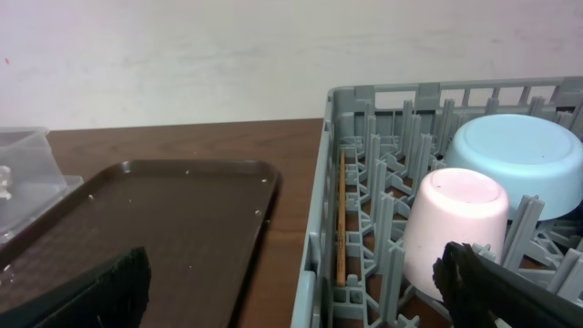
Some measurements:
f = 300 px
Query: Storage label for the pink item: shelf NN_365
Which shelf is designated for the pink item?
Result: The pink item is designated for shelf NN_365.
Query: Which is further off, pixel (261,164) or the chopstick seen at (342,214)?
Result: pixel (261,164)
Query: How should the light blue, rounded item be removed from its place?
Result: Grip it gently and lift straight up.
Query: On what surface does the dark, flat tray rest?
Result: The dark tray rests on a brown tabletop.
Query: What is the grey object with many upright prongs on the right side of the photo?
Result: It is a dish drying rack.
